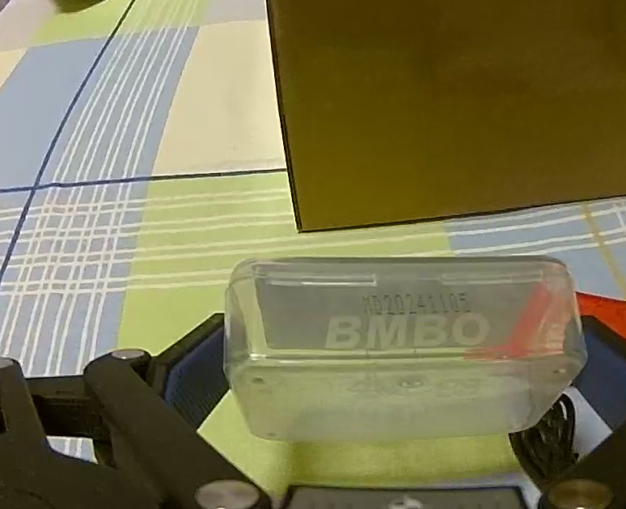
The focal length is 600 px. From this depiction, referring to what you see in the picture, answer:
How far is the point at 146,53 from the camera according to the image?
410 mm

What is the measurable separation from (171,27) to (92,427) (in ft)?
1.314

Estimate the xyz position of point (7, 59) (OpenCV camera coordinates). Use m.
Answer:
(-0.252, -0.146, 0.425)

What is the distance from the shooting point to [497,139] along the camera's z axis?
0.796 ft

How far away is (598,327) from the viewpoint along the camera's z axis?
12.1 centimetres

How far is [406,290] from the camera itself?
5.07 inches

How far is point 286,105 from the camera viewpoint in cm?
22.7

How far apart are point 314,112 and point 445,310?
0.126 meters

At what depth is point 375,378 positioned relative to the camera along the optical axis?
12.5 cm

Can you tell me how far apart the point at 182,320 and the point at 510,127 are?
6.30 inches

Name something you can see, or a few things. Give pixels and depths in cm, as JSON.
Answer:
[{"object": "checked tablecloth", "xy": [110, 180], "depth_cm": 31.7}]

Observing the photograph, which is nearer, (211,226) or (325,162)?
(325,162)

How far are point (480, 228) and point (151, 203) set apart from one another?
164 mm

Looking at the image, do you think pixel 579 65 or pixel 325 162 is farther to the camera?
pixel 325 162

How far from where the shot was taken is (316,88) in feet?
0.726

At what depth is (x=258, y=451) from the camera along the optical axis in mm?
208

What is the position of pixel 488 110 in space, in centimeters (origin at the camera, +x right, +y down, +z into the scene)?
(7.0, -5.7, 23.0)
